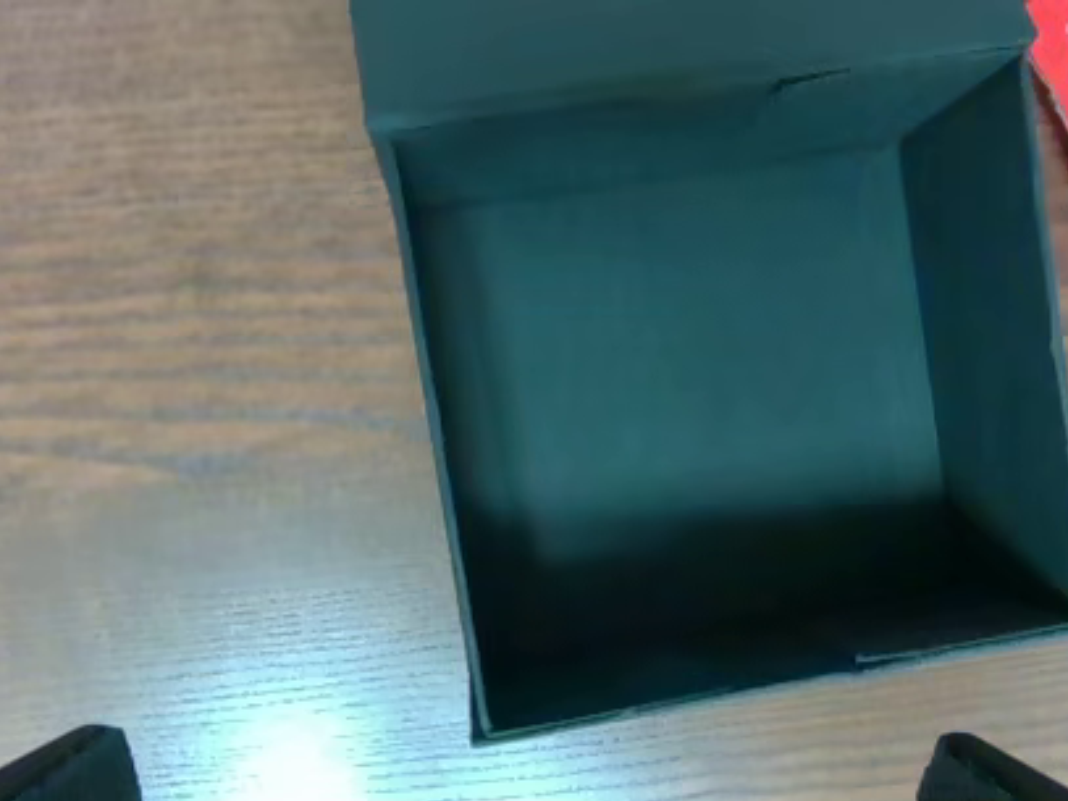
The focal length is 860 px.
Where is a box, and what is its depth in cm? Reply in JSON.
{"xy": [715, 185], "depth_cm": 32.8}
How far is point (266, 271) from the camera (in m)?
0.320
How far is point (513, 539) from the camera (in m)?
0.331
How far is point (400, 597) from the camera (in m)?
0.330
